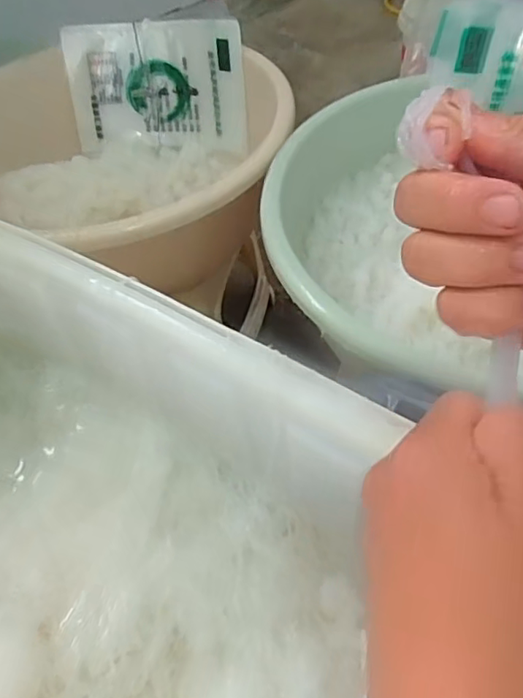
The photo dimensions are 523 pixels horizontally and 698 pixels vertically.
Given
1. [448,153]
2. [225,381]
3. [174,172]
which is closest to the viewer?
[448,153]

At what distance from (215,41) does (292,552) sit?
0.712m

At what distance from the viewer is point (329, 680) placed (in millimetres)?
454

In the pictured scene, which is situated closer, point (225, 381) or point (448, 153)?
point (448, 153)

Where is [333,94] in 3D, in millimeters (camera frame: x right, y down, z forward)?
(221, -781, 1712)

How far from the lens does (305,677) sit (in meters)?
0.455

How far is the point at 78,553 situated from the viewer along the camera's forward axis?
20.56 inches

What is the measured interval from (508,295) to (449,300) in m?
0.018

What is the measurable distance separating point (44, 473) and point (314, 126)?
486 mm

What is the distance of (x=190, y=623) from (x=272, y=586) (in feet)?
0.234

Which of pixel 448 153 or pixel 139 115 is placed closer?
pixel 448 153

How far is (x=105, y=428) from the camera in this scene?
0.588 meters

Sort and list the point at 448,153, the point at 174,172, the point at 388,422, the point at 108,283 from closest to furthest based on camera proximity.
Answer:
the point at 448,153
the point at 388,422
the point at 108,283
the point at 174,172

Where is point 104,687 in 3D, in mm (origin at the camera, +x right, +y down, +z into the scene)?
(-120, 256, 469)

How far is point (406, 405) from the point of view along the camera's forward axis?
0.425 meters

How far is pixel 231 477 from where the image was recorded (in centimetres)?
55.5

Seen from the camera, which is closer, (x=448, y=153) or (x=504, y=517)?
(x=504, y=517)

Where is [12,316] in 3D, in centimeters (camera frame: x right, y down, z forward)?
(-25.9, -3.5, 60.3)

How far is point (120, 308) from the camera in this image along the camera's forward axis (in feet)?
1.600

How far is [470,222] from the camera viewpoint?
0.179 metres

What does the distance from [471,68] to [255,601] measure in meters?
0.637

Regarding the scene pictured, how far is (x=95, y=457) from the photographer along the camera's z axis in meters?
0.571

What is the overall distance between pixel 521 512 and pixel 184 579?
1.338 feet
